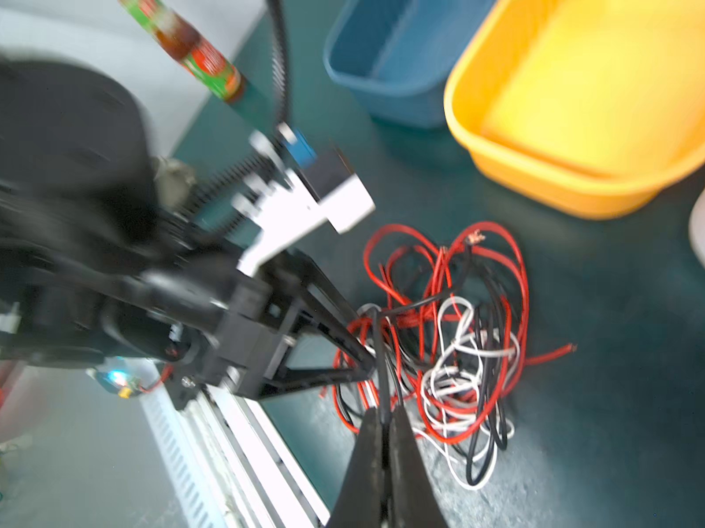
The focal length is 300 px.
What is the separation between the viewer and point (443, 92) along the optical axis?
25.0 centimetres

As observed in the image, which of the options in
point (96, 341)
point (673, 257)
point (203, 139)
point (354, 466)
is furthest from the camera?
point (203, 139)

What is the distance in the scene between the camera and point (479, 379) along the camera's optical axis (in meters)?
0.21

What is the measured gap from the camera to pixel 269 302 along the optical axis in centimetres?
17.5

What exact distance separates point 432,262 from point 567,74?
195 millimetres

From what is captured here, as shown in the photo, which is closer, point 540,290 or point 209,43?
point 540,290

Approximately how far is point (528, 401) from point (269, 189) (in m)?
0.22

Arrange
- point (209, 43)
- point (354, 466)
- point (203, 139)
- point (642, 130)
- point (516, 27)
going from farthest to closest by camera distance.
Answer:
point (203, 139)
point (209, 43)
point (516, 27)
point (642, 130)
point (354, 466)

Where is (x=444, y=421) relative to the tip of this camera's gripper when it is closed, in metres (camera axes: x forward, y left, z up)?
(0.123, -0.060, -0.061)

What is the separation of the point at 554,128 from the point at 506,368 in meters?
0.19

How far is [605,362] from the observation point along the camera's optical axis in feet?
0.60

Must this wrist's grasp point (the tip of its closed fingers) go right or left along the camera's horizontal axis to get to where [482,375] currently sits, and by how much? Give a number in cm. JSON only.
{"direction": "right", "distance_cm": 8.4}

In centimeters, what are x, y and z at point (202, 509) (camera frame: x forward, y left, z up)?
(30.7, 14.4, -22.2)

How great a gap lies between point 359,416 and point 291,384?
102 mm

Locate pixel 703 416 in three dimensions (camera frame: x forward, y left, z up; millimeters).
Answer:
(153, -200, -82)

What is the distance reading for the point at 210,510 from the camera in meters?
0.30

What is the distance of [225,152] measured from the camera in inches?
19.17

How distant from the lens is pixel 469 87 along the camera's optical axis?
22.9 cm

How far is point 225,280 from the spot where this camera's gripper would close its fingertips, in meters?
0.12

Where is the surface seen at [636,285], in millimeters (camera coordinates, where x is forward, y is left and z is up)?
(184, -192, -14)

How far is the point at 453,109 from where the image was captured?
215 mm

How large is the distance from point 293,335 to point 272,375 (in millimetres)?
22

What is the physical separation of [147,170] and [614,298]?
0.907 ft

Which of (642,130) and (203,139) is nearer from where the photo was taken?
(642,130)

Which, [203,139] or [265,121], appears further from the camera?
[203,139]

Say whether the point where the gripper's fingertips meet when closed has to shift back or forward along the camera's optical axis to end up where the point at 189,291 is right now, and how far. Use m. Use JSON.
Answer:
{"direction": "forward", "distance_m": 0.075}

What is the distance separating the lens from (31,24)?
0.43 m
